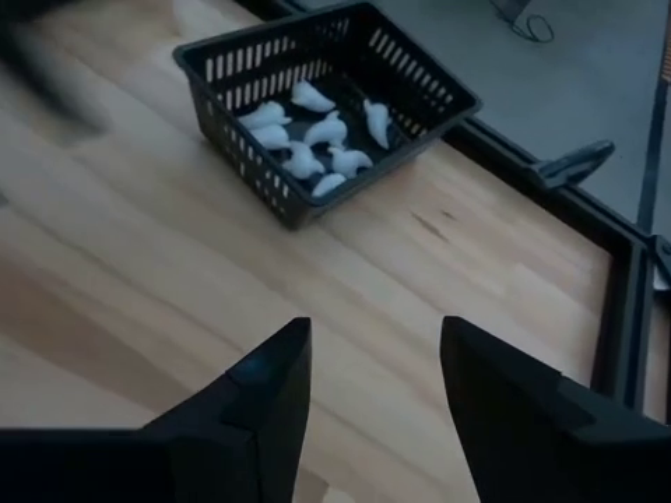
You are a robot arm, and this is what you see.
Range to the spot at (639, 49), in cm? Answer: Looks like 261.6 centimeters.
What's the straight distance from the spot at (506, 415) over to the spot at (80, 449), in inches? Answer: Around 2.4 inches.
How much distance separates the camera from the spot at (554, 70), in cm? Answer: Estimated at 217.5 centimeters.
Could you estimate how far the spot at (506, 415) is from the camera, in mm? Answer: Estimated at 72 millimeters.
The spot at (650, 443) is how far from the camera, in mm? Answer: That's 43 millimeters.
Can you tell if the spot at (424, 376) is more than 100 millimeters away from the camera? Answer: yep
